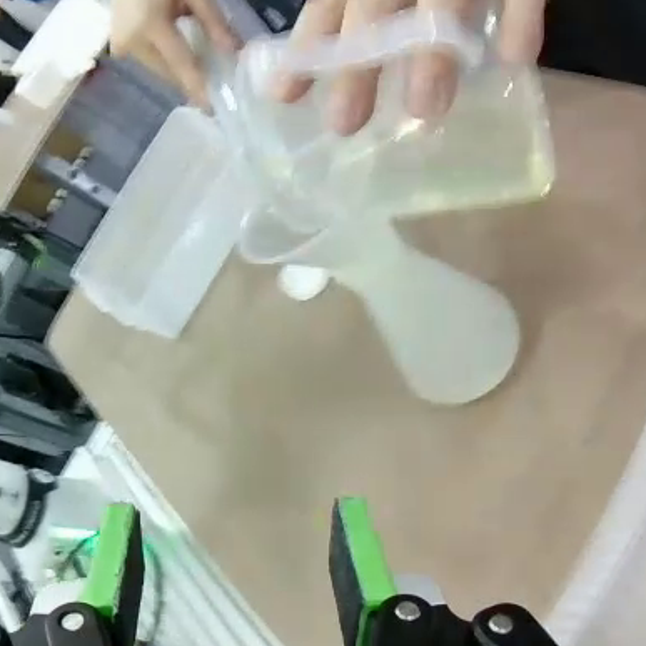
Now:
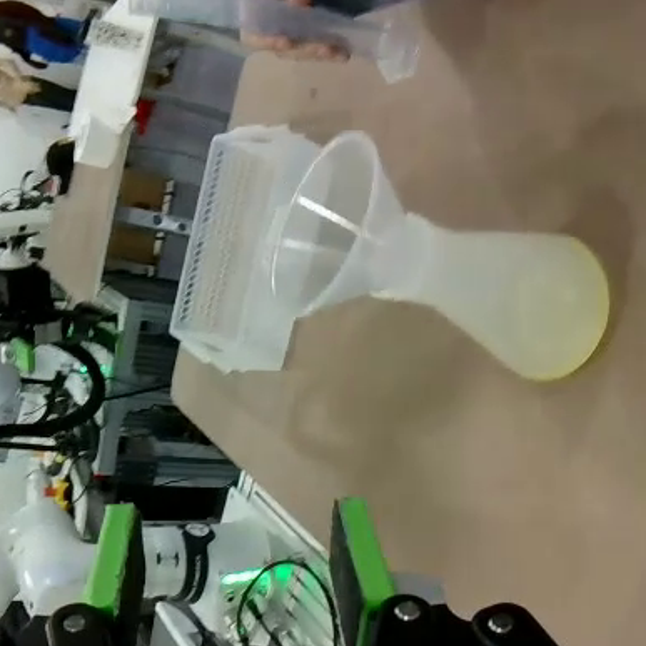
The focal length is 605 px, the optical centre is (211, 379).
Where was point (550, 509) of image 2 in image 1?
[417, 521]
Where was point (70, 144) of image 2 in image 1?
[13, 77]
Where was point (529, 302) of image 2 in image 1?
[455, 328]
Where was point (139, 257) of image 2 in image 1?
[34, 209]
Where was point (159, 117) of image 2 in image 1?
[97, 82]
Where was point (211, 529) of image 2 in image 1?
[55, 479]
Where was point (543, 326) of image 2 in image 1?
[459, 353]
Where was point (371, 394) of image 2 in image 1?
[262, 382]
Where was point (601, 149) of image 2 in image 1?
[546, 226]
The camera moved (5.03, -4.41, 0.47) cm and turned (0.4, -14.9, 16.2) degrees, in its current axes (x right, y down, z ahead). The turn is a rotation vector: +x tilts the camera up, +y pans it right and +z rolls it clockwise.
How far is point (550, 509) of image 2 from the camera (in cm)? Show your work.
Match in image 1: (417, 521)
Lens distortion: too large to triangulate
Depth ≈ 37.7 cm
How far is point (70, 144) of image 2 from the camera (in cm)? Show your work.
Match in image 1: (13, 77)
Lens distortion: too large to triangulate
Depth ≈ 224.5 cm
